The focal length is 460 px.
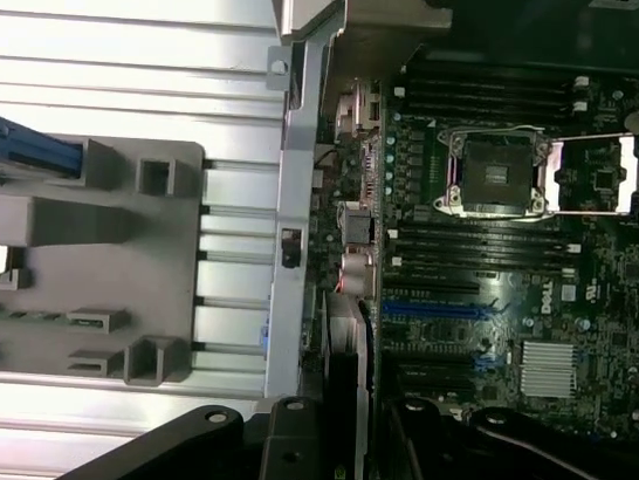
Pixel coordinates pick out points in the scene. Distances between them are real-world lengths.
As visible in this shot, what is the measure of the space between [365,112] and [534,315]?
0.313 m

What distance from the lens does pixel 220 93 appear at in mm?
401

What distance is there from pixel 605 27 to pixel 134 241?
0.392 meters

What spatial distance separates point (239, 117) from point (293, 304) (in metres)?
0.226

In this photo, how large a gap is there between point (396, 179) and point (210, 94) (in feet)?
0.586

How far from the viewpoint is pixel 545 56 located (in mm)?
356

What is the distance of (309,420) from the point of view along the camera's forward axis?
99mm

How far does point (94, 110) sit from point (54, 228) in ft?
0.539

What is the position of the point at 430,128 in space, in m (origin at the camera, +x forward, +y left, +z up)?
(0.379, -0.092, 0.093)

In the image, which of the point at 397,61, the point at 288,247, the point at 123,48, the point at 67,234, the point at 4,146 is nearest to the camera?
the point at 397,61

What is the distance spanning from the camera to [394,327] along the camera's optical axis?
382 millimetres

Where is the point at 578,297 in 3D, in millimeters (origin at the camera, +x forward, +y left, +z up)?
(380, -216, -48)

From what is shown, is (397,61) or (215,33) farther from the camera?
(215,33)

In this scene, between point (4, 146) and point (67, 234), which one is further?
point (67, 234)

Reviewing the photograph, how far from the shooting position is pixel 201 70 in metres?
0.401

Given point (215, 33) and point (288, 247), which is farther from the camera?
point (215, 33)

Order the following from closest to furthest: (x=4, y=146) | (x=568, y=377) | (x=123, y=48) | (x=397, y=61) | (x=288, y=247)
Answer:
1. (x=397, y=61)
2. (x=288, y=247)
3. (x=4, y=146)
4. (x=568, y=377)
5. (x=123, y=48)

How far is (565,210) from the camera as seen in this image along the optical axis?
0.378 m

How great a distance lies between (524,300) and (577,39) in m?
0.203

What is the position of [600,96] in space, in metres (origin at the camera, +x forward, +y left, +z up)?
(0.377, -0.236, 0.120)

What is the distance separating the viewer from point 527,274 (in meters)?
0.379

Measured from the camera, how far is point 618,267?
1.244 ft

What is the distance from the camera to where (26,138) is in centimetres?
29.3
